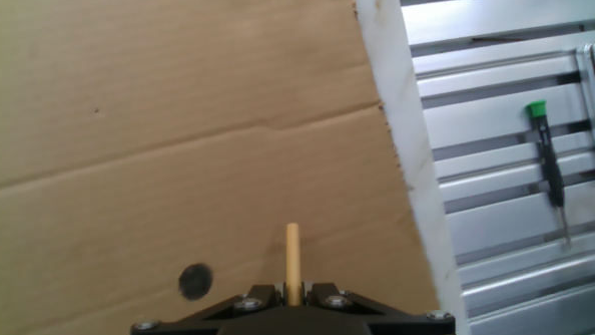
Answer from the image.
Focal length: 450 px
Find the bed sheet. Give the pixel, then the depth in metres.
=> No bed sheet in view, so I can't say.
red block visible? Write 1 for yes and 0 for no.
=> 0
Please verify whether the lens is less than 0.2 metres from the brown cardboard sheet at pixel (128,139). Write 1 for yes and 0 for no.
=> 0
